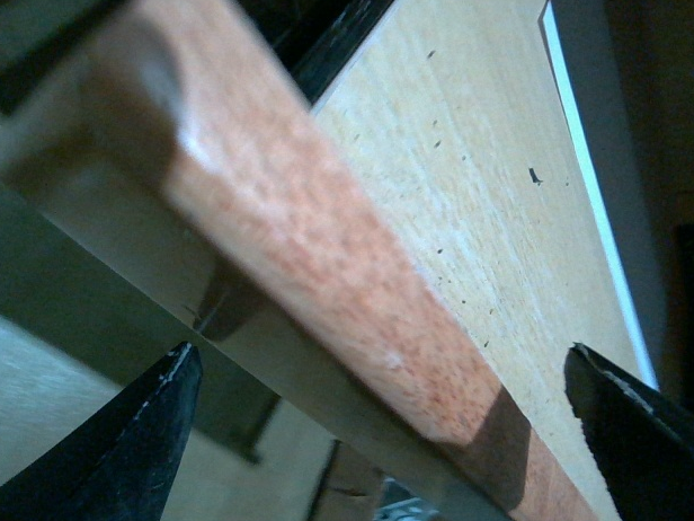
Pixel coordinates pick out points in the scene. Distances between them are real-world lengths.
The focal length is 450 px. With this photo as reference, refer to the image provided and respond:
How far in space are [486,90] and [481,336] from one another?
6.7cm

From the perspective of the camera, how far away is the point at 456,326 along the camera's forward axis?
0.082 meters

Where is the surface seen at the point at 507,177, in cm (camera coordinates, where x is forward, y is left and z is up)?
(13.3, -4.7, 2.4)

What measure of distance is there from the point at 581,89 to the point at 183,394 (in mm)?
189

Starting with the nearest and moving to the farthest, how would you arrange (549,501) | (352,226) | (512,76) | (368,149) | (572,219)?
1. (352,226)
2. (368,149)
3. (549,501)
4. (512,76)
5. (572,219)

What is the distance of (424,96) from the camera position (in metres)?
0.100

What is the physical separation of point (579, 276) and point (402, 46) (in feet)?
0.433

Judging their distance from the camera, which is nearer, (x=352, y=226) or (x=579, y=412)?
(x=352, y=226)

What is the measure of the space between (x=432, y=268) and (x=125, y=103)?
73mm

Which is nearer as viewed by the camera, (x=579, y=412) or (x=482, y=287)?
(x=579, y=412)

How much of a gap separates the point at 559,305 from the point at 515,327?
0.132 ft

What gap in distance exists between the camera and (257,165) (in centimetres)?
5.2

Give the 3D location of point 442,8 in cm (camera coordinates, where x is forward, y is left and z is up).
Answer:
(10.6, -2.2, 5.9)

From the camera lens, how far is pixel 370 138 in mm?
85

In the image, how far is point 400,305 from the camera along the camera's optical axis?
69mm

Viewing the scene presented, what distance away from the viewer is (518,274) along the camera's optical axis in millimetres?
138

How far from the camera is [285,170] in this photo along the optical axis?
0.055 meters

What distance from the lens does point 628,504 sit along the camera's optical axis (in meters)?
0.082

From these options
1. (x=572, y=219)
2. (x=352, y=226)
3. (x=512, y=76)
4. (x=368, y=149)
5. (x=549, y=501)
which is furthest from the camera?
(x=572, y=219)

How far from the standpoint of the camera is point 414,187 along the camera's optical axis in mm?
97

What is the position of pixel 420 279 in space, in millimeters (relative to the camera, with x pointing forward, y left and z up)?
(74, -12, -3)

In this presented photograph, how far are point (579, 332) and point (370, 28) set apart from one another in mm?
153

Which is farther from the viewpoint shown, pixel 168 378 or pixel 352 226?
pixel 168 378
